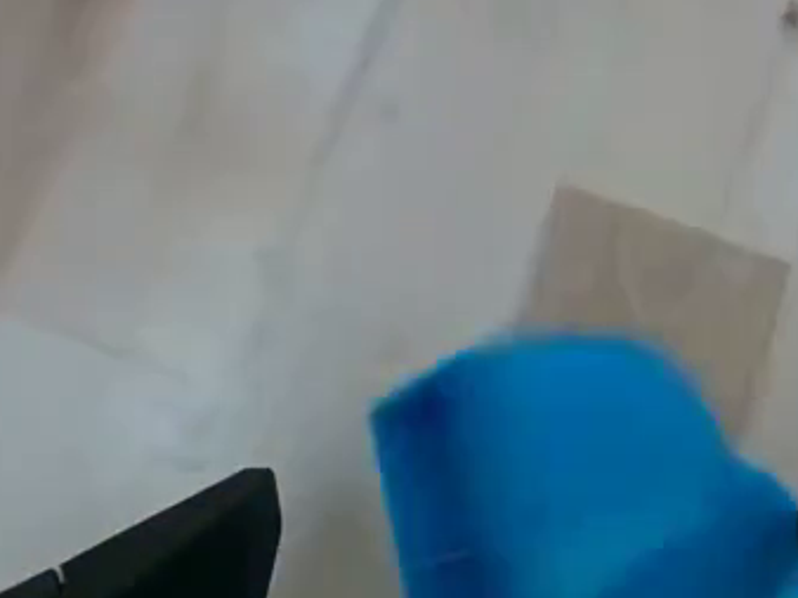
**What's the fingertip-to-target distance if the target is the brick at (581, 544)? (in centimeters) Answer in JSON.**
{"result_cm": 0.8}

